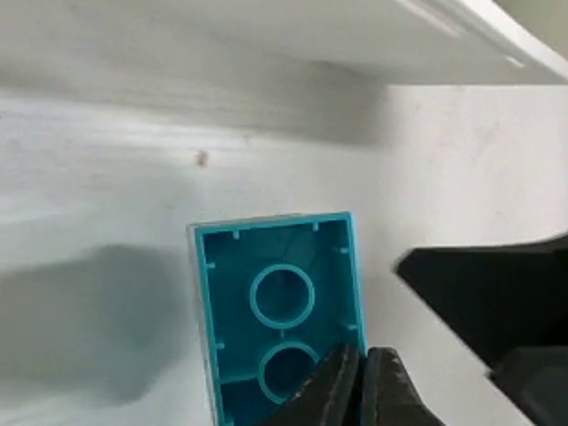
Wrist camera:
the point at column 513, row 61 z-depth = 236 millimetres
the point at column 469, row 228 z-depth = 425 millimetres
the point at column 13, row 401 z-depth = 184 millimetres
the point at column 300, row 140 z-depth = 282 millimetres
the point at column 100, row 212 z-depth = 206 millimetres
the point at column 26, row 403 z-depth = 187 millimetres
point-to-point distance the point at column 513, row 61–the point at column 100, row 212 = 139 millimetres
